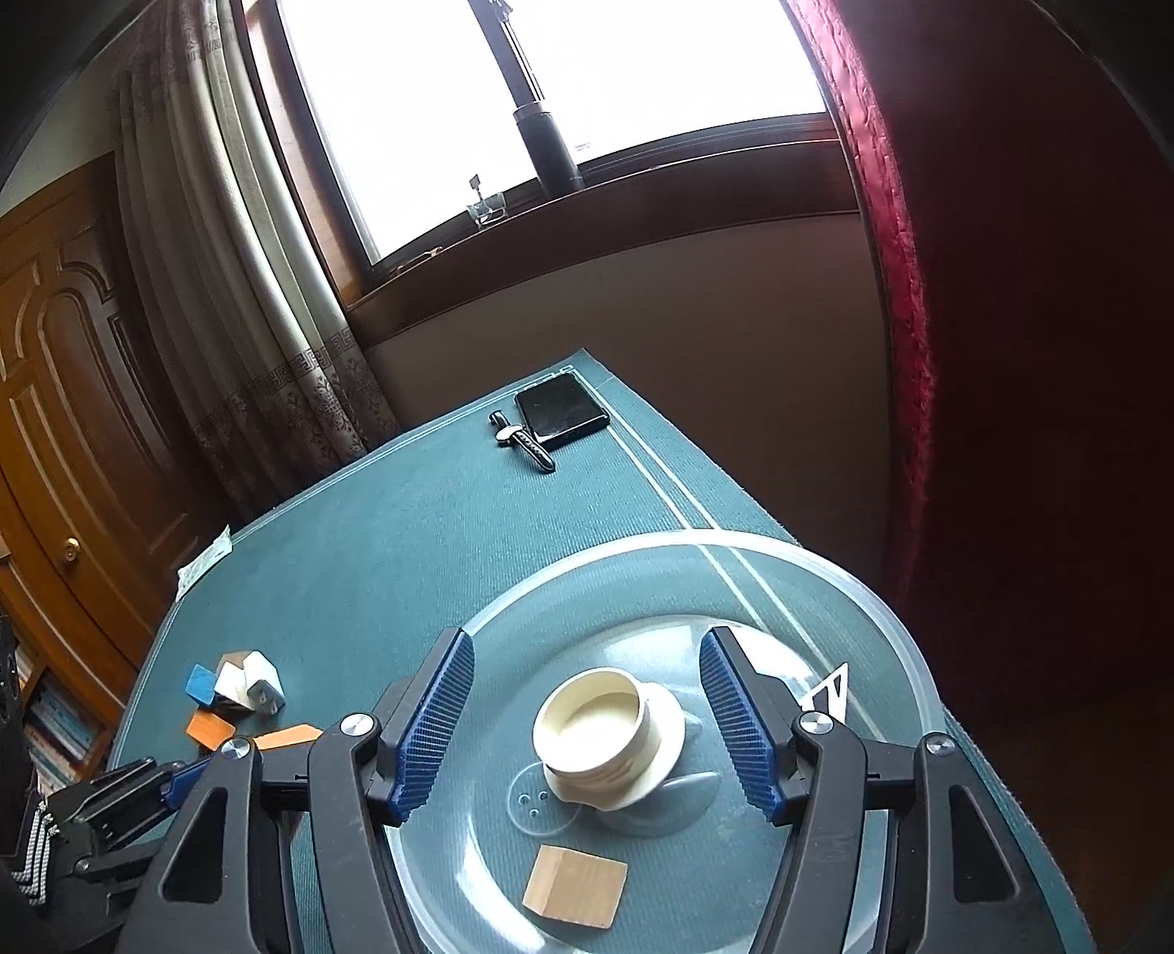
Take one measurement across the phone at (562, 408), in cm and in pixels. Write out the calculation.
Physical size: about 7.3 cm
Edge pixels: (526, 424), (591, 397)
Size in the image = sqrt((591 - 526)^2 + (424 - 397)^2) = 70 px
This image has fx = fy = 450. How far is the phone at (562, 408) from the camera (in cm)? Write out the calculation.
Depth = focal length * physical size / size in the image = 450 * 7.3 / 70 = 46.9 cm
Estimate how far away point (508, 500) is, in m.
0.373
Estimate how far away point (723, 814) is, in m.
0.142
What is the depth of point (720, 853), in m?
0.130
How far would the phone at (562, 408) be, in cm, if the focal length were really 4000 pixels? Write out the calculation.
Depth = focal length * physical size / size in the image = 4000 * 7.3 / 70 = 417.1 cm
